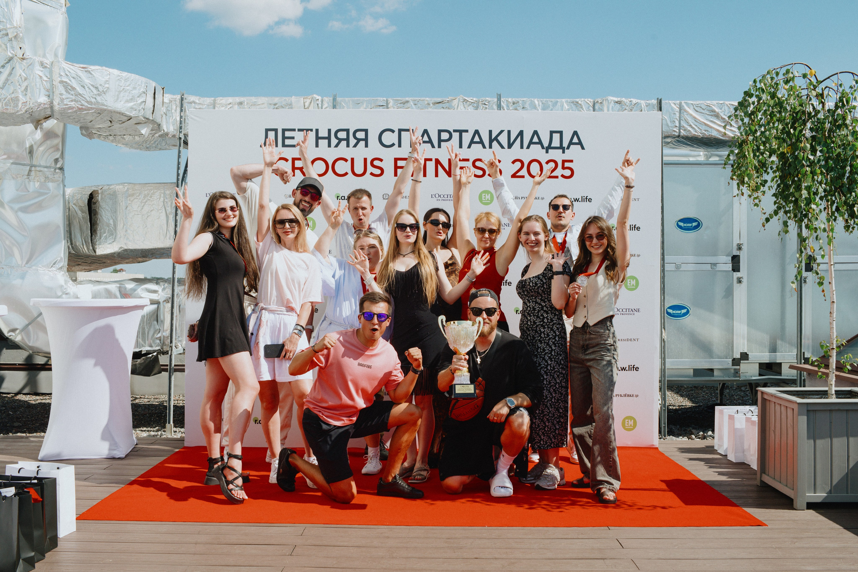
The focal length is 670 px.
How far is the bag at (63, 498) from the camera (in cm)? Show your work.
Edge pixels: (58, 462), (58, 537)
Actual span ≈ 36.1 cm
Span in the image = 537 - 462 = 75 px
Depth = focal length × actual span / span in the image = 670 × 36.1 / 75 = 322.5 cm
